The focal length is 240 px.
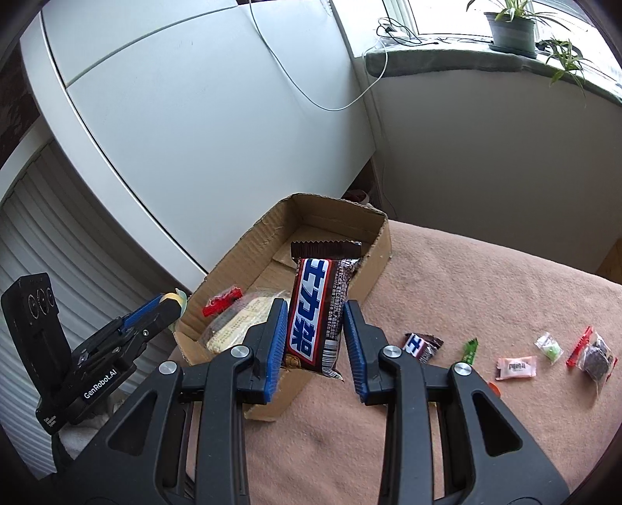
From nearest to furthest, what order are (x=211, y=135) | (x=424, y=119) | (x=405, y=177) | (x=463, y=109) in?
(x=211, y=135)
(x=463, y=109)
(x=424, y=119)
(x=405, y=177)

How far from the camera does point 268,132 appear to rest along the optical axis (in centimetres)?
38.7

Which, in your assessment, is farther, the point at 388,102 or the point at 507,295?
the point at 388,102

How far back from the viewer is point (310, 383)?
8.71 inches

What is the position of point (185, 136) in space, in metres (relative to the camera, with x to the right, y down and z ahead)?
(-0.178, -0.153, 0.275)

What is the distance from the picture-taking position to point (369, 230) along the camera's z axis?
0.973ft

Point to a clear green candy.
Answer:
(549, 348)

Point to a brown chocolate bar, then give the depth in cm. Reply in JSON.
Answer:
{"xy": [319, 311], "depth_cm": 10.8}

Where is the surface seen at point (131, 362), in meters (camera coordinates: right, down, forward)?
(-0.119, 0.077, 0.109)

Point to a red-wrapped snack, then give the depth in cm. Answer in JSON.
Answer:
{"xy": [222, 305], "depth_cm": 25.2}

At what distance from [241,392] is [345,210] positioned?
0.265 meters

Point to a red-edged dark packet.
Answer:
[595, 357]

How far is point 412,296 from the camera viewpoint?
0.809 ft

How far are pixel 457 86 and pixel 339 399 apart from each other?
667 millimetres

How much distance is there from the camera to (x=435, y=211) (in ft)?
2.473

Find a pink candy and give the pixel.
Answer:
(517, 367)

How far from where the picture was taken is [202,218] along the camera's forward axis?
1.091ft

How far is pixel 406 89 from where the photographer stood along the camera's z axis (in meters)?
0.500

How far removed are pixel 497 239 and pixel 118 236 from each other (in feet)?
3.381

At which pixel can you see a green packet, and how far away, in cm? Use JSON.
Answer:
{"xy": [470, 350], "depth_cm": 17.0}

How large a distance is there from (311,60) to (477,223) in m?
0.697

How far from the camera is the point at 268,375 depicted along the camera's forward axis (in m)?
0.070
